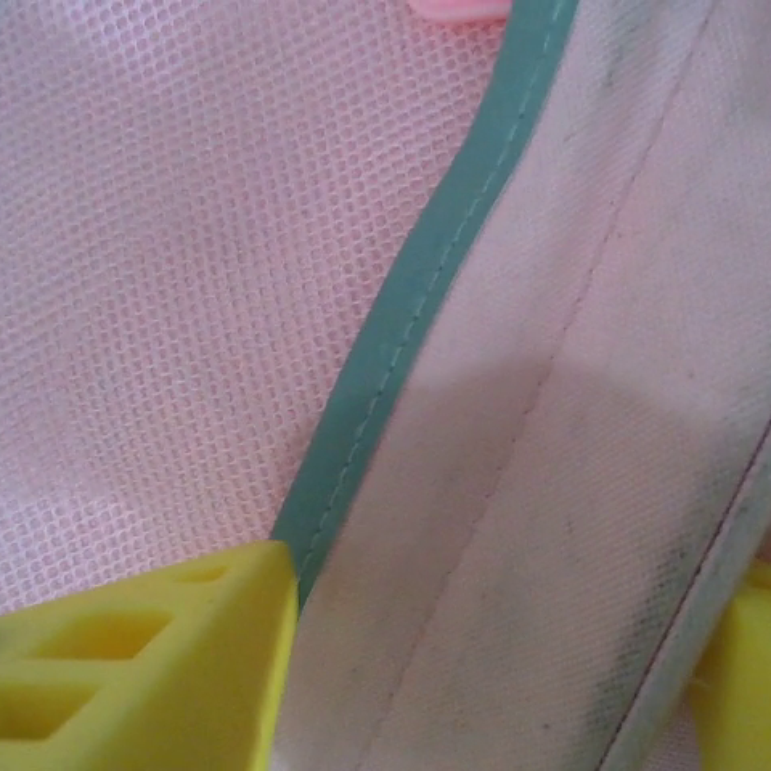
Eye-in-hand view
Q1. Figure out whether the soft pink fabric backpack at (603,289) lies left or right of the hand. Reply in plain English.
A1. Right, judging by the image.

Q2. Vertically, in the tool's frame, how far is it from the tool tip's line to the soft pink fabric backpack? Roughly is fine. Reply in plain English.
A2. 4 centimeters up in the wrist view.

